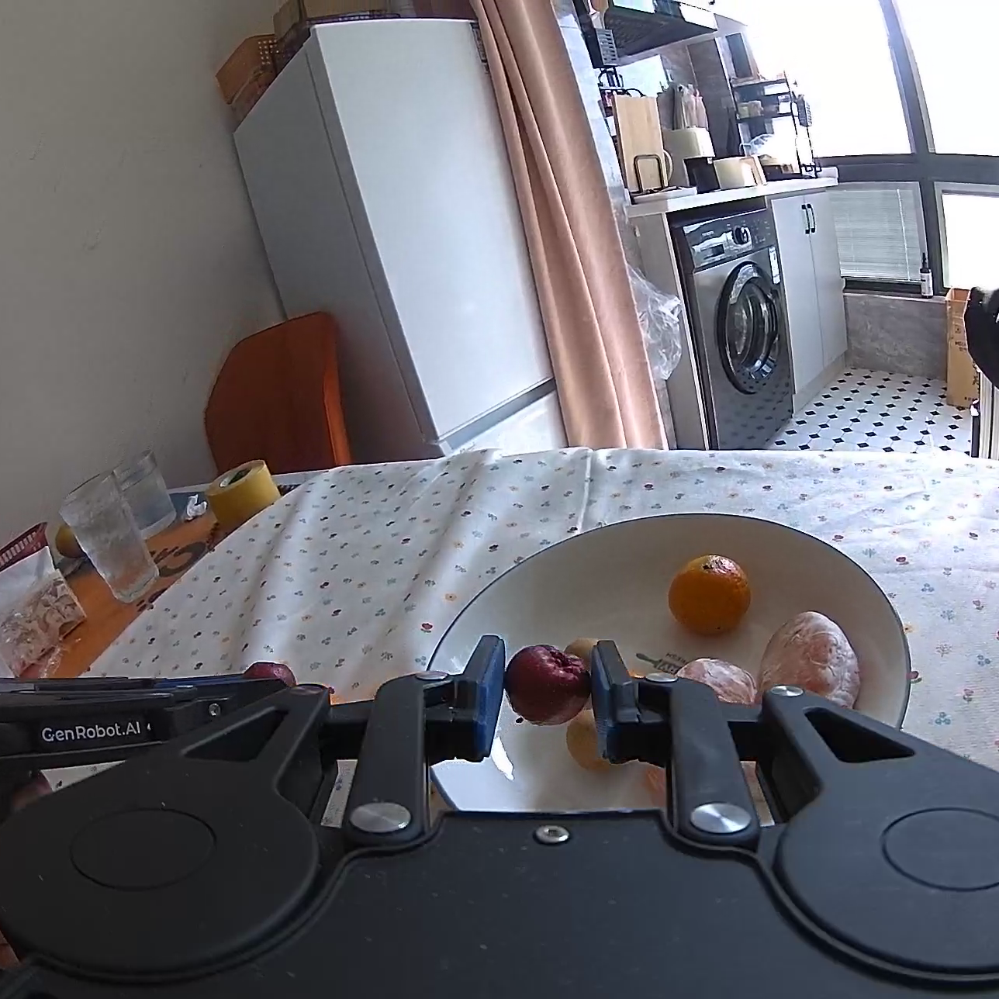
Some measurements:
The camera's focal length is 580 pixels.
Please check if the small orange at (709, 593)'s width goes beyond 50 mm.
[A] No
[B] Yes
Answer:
[A]
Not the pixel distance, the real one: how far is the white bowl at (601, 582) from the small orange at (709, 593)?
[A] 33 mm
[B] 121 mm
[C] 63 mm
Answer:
[C]
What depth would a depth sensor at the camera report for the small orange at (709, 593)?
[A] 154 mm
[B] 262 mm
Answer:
[B]
